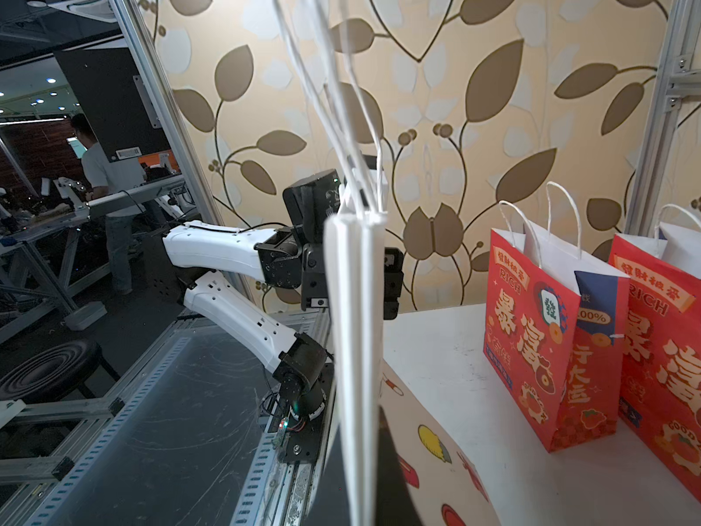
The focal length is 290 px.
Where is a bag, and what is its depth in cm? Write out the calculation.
Pixel: (555, 320)
Edges: (547, 450), (560, 239)
Size in the image = √((560 - 547)² + (450 - 239)²) = 211 px
Actual size ≈ 29.5 cm
Distance from the camera = focal length · actual size / size in the image = 290 · 29.5 / 211 = 40.5 cm
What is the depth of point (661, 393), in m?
0.39
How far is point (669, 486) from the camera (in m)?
0.38
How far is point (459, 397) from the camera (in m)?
0.55
